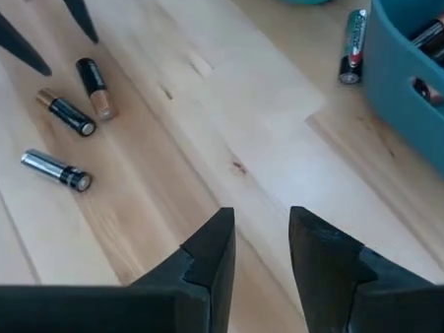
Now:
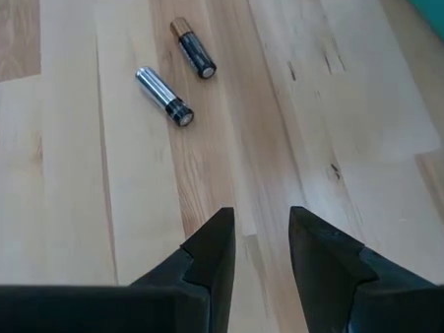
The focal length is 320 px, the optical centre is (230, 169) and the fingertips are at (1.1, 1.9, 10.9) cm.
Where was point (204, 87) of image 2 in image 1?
[90, 142]
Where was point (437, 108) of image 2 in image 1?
[309, 66]
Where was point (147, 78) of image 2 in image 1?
[33, 160]
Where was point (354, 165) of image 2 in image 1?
[254, 152]
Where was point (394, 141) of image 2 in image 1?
[282, 114]
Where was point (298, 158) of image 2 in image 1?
[200, 169]
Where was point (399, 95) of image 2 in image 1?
[270, 69]
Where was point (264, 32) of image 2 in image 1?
[128, 67]
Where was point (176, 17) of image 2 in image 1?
[39, 90]
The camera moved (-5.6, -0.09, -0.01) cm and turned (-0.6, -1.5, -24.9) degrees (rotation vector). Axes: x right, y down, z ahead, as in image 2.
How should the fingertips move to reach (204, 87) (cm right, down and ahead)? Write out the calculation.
In image 1: (90, 142)
Lens distortion: small
With the camera's turn undone = (90, 142) rotated by (0.6, 1.5, 24.9) degrees = (124, 85)
Shift in x = 124 − 204 = -80 px
Pixels from centre = 124 − 230 = -106 px
Depth = (focal length × move right − pixels from centre × move ahead) ÷ shift = (320 × (-5.6) − (-106) × (-0.01)) ÷ (-80) = (-1792 − 1.06) ÷ (-80) = -1793.06 ÷ (-80) = 22.4 cm
Right of the camera = (x − centre x) × depth ÷ focal length = (204 − 230) × 22.4 ÷ 320 = -1.8 cm
Down from the camera = (y − centre y) × depth ÷ focal length = (87 − 169) × 22.4 ÷ 320 = -5.7 cm
From the fingertips = (right, down, depth) − fingertips = (-1.8, -5.7, 22.4) − (1.1, 1.9, 10.9) = (-2.9, -7.6, 11.5) cm
Between the fingers? no
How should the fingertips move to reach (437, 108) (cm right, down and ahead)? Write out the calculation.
In image 1: (309, 66)
Lens distortion: small
With the camera's turn undone = (309, 66) rotated by (0.6, 1.5, 24.9) degrees = (355, 107)
Shift in x = 355 − 437 = -82 px
Pixels from centre = 355 − 230 = 125 px
Depth = (focal length × move right − pixels from centre × move ahead) ÷ shift = (320 × (-5.6) − 125 × (-0.01)) ÷ (-82) = (-1792 − (-1.25)) ÷ (-82) = -1790.75 ÷ (-82) = 21.8 cm
Right of the camera ≈ 14.3 cm
Down from the camera ≈ -4.2 cm
From the fingertips = (right, down, depth) − fingertips = (14.3, -4.2, 21.8) − (1.1, 1.9, 10.9) = (13.2, -6.1, 10.9) cm
Between the fingers? no
